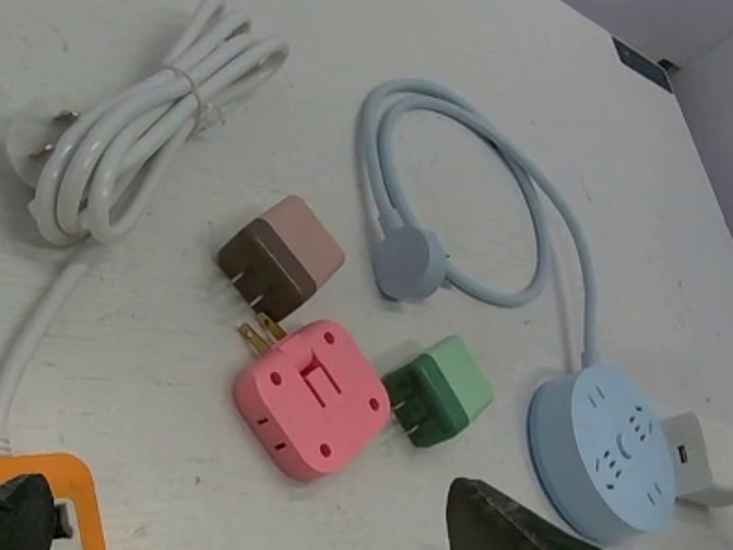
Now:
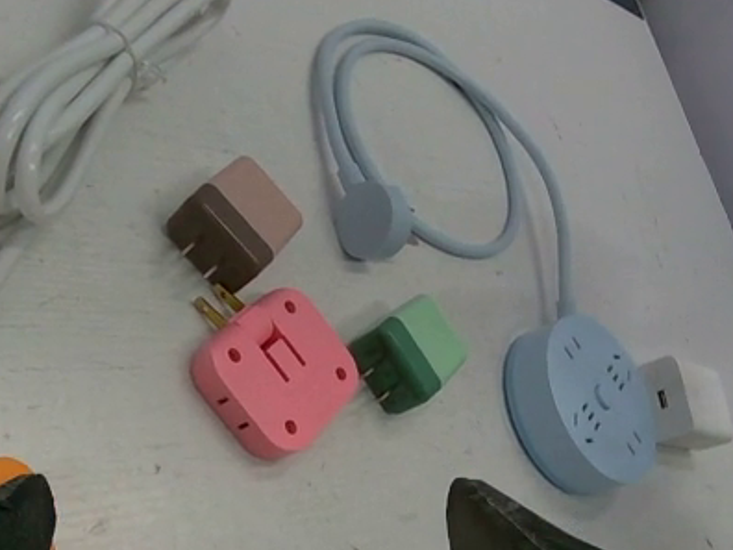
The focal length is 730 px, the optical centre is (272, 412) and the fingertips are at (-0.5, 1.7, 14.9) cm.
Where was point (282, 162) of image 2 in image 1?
[327, 204]
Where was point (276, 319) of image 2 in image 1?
[316, 348]
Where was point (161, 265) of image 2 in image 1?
[211, 291]
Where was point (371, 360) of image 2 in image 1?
[402, 393]
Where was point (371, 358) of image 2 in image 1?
[403, 391]
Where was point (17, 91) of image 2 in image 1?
[96, 123]
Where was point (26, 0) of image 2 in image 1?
[103, 45]
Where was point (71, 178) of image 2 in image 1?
[135, 206]
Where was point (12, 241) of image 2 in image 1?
[77, 259]
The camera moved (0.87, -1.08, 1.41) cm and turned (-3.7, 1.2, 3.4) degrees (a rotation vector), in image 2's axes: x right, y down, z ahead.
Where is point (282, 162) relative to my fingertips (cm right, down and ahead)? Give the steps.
In image 1: (327, 204)
Lens distortion: small
With the camera's turn undone = (327, 204) rotated by (3.7, -1.2, -3.4) degrees = (299, 150)
Disparity in x = 299 - 282 = 17 px
Pixels from centre = 299 - 272 = 27 px
Depth = (focal length · move right - pixels from centre · move ahead) / disparity = (730 · 0.87 - 27 · 1.41) / 17 = (635.1 - 38.07) / 17 = 597.03 / 17 = 35.1 cm
Right of the camera = (x - centre x) · depth / focal length = (282 - 272) · 35.1 / 730 = 0.5 cm
Down from the camera = (y - centre y) · depth / focal length = (162 - 412) · 35.1 / 730 = -12.0 cm
From the fingertips = (right, down, depth) - fingertips = (0.5, -12.0, 35.1) - (-0.5, 1.7, 14.9) = (1.0, -13.7, 20.2) cm
Between the fingers? no
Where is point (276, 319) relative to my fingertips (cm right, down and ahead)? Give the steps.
In image 1: (316, 348)
Lens distortion: small
With the camera's turn undone = (316, 348) rotated by (3.7, -1.2, -3.4) degrees = (296, 298)
Disparity in y = 298 - 319 = -21 px
Pixels from centre = 298 - 412 = -114 px
Depth = (focal length · move down - pixels from centre · move ahead) / disparity = (730 · (-1.08) - (-114) · 1.41) / (-21) = (-788.4 - (-160.74)) / (-21) = -627.66 / (-21) = 29.9 cm
Right of the camera = (x - centre x) · depth / focal length = (276 - 272) · 29.9 / 730 = 0.2 cm
Down from the camera = (y - centre y) · depth / focal length = (319 - 412) · 29.9 / 730 = -3.8 cm
From the fingertips = (right, down, depth) - fingertips = (0.2, -3.8, 29.9) - (-0.5, 1.7, 14.9) = (0.7, -5.5, 15.0) cm
Between the fingers? no
